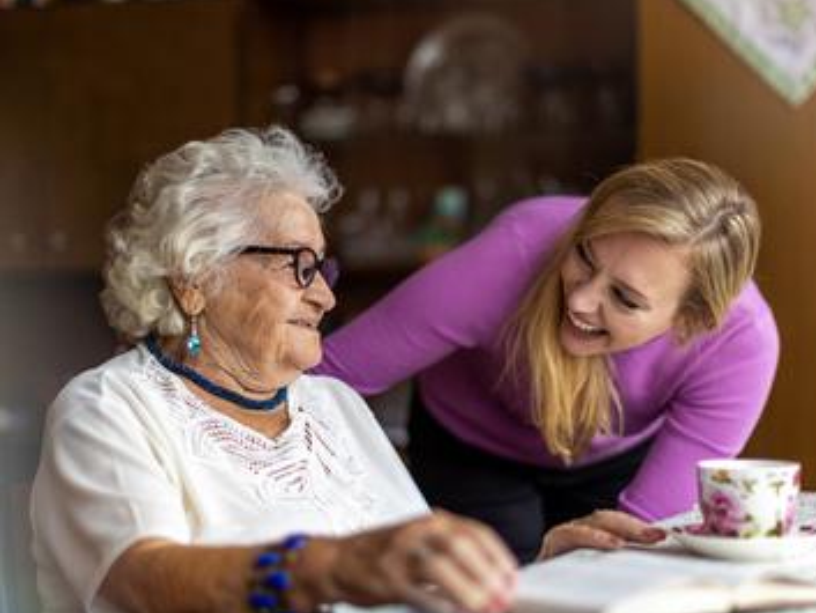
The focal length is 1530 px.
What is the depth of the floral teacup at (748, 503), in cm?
135.3
